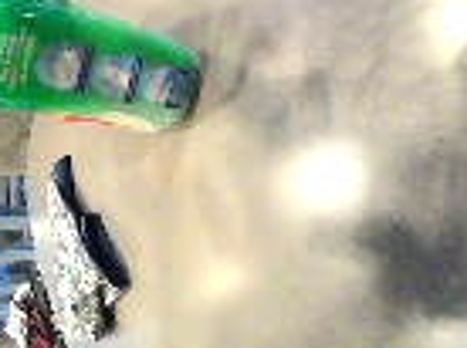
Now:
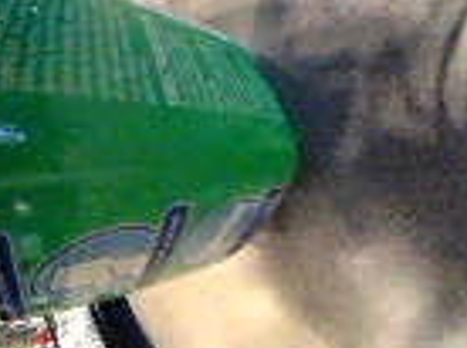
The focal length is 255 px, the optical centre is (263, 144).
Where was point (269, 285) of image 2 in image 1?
[159, 148]
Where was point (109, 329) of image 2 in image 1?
[93, 248]
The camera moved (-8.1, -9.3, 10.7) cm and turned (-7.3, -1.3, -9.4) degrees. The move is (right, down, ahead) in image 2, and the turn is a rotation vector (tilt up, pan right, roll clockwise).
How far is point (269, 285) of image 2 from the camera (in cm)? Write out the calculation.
In image 1: (159, 148)
Lens distortion: too large to triangulate
Depth ≈ 9.5 cm
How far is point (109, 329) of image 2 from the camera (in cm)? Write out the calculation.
In image 1: (93, 248)
Lens distortion: too large to triangulate
Depth ≈ 15.4 cm
